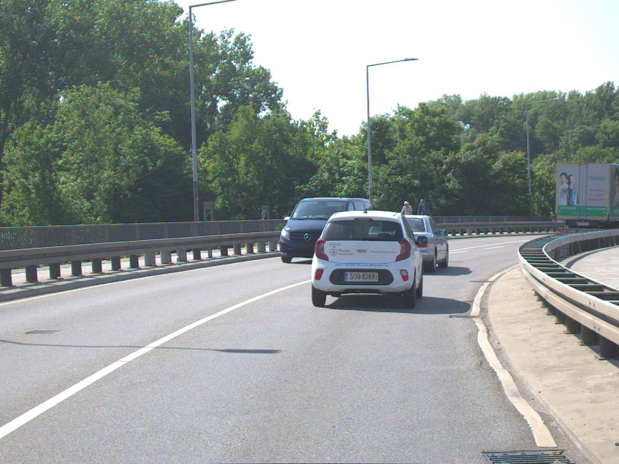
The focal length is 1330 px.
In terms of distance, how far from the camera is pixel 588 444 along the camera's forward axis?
328 inches

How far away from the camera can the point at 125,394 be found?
34.9 ft

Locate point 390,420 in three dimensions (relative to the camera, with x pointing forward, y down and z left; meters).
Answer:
(9.58, 1.35, -0.58)

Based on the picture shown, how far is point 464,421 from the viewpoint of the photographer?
9.43 meters

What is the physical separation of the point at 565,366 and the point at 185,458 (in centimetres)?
504

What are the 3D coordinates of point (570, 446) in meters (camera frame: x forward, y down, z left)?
(8.47, 1.36, -1.67)

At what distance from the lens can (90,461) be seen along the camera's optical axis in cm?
792

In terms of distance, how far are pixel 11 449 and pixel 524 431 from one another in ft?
11.1

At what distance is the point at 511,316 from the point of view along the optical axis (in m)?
17.9

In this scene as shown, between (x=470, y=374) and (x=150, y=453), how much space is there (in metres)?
4.75

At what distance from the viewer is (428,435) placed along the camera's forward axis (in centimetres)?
892

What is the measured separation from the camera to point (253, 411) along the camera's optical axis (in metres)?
9.87

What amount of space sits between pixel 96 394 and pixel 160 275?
1837 centimetres

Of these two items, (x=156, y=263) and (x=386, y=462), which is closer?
(x=386, y=462)

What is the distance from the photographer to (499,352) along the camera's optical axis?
13.9 meters

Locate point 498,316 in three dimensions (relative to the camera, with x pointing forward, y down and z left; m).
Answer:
(18.78, 1.20, -2.68)

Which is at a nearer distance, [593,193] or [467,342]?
[467,342]

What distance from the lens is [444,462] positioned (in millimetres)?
8024

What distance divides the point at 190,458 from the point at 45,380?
12.7 ft

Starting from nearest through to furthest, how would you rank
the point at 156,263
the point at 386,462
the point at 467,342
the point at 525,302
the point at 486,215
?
the point at 386,462 < the point at 467,342 < the point at 525,302 < the point at 156,263 < the point at 486,215

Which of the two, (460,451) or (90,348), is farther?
(90,348)

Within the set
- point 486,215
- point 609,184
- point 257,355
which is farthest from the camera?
point 486,215

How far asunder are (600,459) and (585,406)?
6.16 ft
